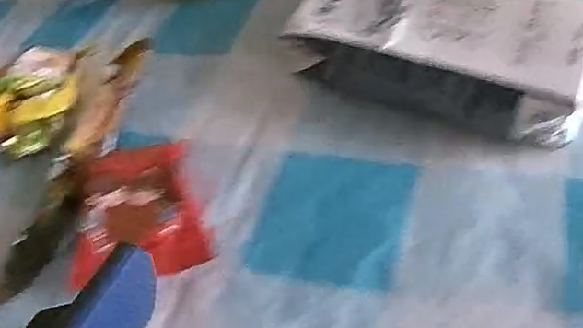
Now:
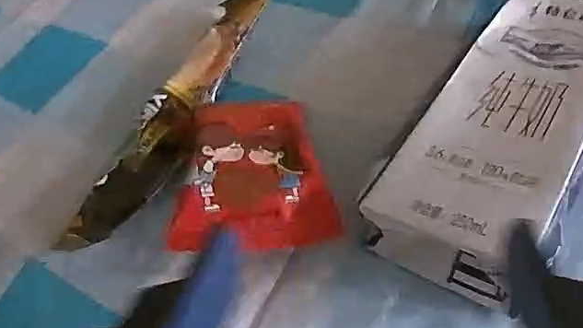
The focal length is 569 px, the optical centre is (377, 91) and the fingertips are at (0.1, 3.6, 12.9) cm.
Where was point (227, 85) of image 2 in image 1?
[122, 136]
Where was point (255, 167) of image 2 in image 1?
[138, 206]
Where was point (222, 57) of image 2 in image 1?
[112, 112]
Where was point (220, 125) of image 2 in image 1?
[107, 174]
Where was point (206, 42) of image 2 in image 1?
[100, 100]
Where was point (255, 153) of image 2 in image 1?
[139, 194]
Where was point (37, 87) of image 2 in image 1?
out of view
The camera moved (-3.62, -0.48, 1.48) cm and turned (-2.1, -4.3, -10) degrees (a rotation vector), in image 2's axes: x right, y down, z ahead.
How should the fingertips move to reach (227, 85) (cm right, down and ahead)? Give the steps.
In image 1: (122, 136)
Lens distortion: too large to triangulate
Depth by eye ≈ 24.3 cm
Right of the camera ≈ -6.6 cm
Down from the camera ≈ -0.3 cm
Offset = (right, down, depth) − fingertips = (-6.6, -0.3, 24.3) − (0.1, 3.6, 12.9) = (-6.7, -3.9, 11.4) cm
Would closing now pinch that exact spot? no
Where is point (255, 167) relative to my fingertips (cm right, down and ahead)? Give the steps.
In image 1: (138, 206)
Lens distortion: too large to triangulate
Depth by eye ≈ 17.9 cm
Right of the camera = (x − centre x) × depth ÷ focal length = (255 − 377) × 17.9 ÷ 569 = -3.8 cm
Down from the camera = (y − centre y) × depth ÷ focal length = (167 − 91) × 17.9 ÷ 569 = 2.4 cm
Offset = (right, down, depth) − fingertips = (-3.8, 2.4, 17.9) − (0.1, 3.6, 12.9) = (-3.9, -1.2, 5.0) cm
Would closing now pinch that exact spot? no
